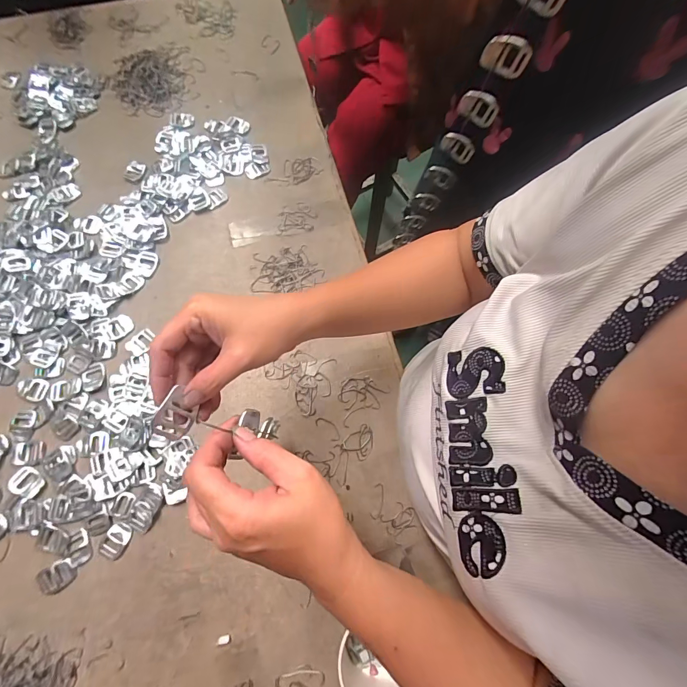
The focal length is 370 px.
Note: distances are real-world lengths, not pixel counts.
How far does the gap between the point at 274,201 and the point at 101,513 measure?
0.484 m

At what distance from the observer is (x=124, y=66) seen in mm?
661

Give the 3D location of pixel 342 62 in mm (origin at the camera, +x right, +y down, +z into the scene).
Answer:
(-3, -598, 791)

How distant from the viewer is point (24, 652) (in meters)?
0.406

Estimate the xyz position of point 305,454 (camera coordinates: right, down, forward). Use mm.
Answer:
(-49, 143, 478)

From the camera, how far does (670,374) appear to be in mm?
178

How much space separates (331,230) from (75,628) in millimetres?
587

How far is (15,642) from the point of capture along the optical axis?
409mm

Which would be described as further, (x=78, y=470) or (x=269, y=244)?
(x=269, y=244)

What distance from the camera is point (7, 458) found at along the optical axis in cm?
46.3

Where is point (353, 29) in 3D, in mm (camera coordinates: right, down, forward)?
(20, -599, 710)

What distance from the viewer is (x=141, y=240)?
55.4 cm

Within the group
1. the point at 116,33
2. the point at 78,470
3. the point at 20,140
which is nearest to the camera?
the point at 78,470

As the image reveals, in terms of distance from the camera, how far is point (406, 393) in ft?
1.515

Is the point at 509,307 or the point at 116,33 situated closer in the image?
the point at 509,307

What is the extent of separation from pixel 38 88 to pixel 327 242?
1.826 feet

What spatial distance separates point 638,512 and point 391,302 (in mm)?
222

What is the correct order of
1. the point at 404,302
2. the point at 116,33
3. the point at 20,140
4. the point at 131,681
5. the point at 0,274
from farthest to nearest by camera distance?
the point at 116,33 > the point at 20,140 > the point at 0,274 > the point at 131,681 > the point at 404,302

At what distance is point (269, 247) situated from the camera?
56.3cm

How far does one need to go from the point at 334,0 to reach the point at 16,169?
1.815 feet

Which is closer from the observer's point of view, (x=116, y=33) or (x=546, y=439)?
(x=546, y=439)

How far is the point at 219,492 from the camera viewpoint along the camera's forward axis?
214 mm

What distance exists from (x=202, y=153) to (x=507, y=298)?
1.825ft
